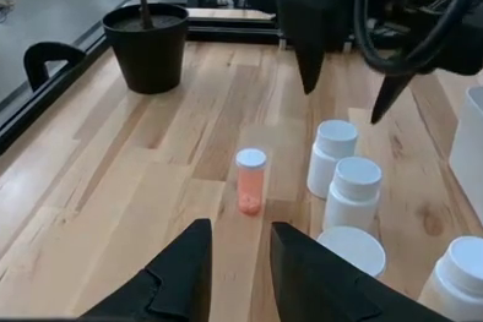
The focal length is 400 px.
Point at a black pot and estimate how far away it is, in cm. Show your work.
Location: (148, 48)
Endpoints: (113, 48), (183, 48)
Apparent span = 183 - 113 = 70 px
True span ≈ 9.5 cm
Depth = focal length · true span / apparent span = 400 · 9.5 / 70 = 54.3 cm
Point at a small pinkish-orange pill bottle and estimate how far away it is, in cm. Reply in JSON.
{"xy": [251, 158], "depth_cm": 34.8}
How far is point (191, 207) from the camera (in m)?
0.391
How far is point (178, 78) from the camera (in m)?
0.589
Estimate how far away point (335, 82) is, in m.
0.582
